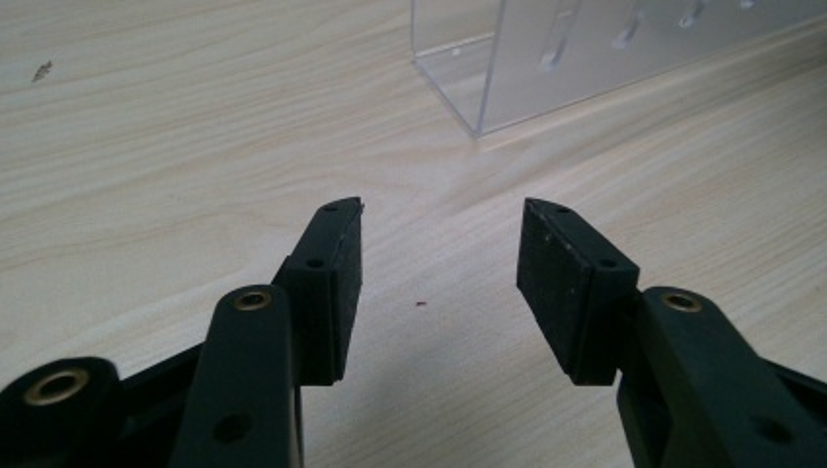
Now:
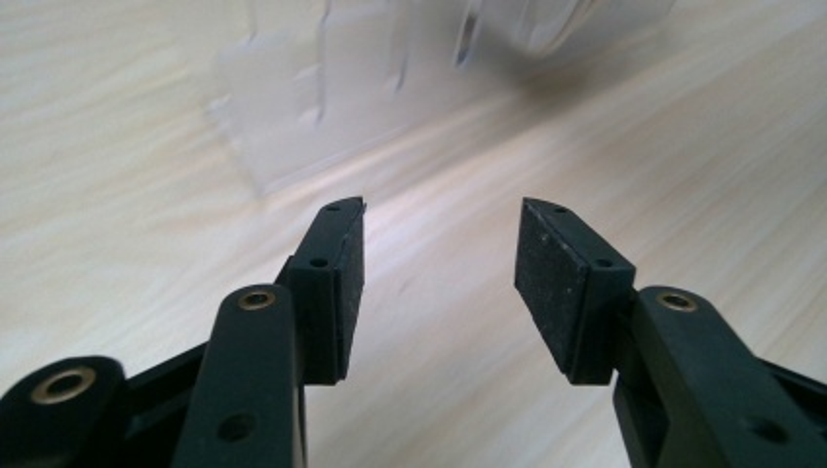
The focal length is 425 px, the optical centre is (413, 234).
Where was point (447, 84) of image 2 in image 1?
[668, 43]
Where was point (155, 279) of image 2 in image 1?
[387, 203]
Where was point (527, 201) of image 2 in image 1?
on the gripper
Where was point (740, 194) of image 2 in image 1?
out of view
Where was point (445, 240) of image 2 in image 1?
[666, 197]
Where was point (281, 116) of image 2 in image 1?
[529, 53]
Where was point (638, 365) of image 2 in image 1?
on the gripper
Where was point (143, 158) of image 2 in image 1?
[364, 97]
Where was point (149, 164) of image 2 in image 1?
[369, 103]
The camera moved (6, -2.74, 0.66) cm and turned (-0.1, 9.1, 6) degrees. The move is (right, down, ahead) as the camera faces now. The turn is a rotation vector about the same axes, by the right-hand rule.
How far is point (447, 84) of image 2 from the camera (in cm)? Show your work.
Match in image 1: (668, 43)
Lens distortion: small
Without the rotation = (668, 43) rotated by (0.1, -9.1, -6) degrees = (565, 36)
Disparity in x = 565 − 447 = 118 px
Pixels from centre = 565 − 413 = 152 px
Depth = (focal length × move right − pixels from centre × move ahead) ÷ disparity = (425 × 6 − 152 × 0.66) ÷ 118 = (2550 − 100.32) ÷ 118 = 2449.68 ÷ 118 = 20.8 cm
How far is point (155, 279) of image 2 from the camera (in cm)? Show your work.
Match in image 1: (387, 203)
Lens distortion: small
Without the rotation = (387, 203) rotated by (0.1, -9.1, -6) degrees = (315, 208)
Disparity in x = 315 − 155 = 160 px
Pixels from centre = 315 − 413 = -98 px
Depth = (focal length × move right − pixels from centre × move ahead) ÷ disparity = (425 × 6 − (-98) × 0.66) ÷ 160 = (2550 − (-64.68)) ÷ 160 = 2614.68 ÷ 160 = 16.3 cm
